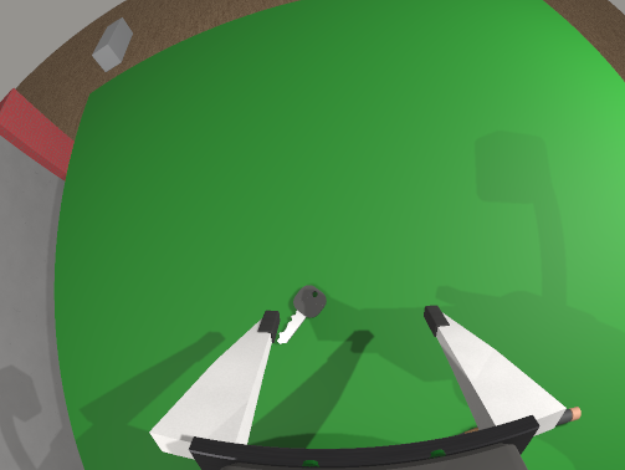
dist the point at [49, 296] to the key at pixel [303, 310]:
55.1 cm.
the point at [281, 188]–the point at [471, 21] distance:
33.1 cm.
farther item, the point at [51, 342] vs the key at pixel [303, 310]:
The point at [51, 342].
the point at [281, 188] depth from viewpoint:
22.5 cm.
the point at [503, 220] z-depth:
18.8 cm.
farther one between the point at [49, 296] and the point at [471, 21]:
The point at [49, 296].
